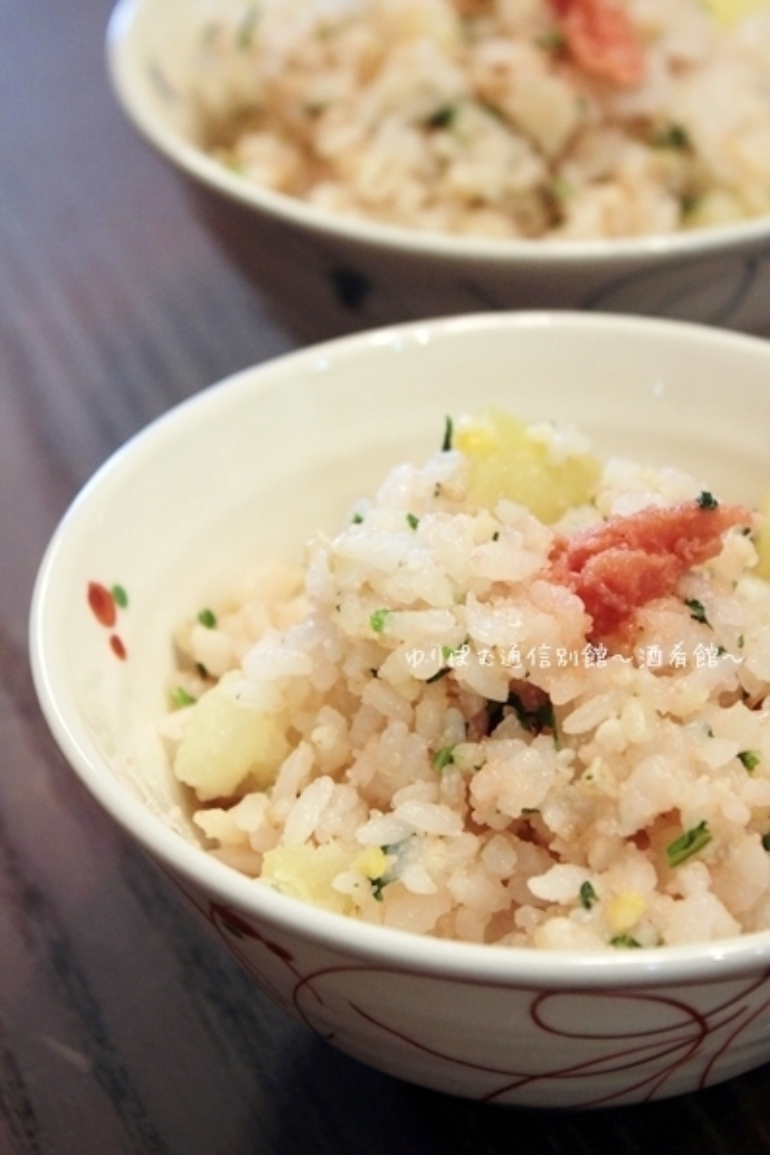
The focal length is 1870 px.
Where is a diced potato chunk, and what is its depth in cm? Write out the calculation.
Position in the image: (522, 466)
Opposite edges: (455, 436), (590, 497)
Span in pixels = √((590 − 455)² + (497 − 436)²) = 148 px
True span ≈ 1.8 cm
Distance = focal length × true span / span in pixels = 1870 × 1.8 / 148 = 22.7 cm
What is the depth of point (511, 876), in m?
0.198
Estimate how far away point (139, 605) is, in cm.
22.7
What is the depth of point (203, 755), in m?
0.211
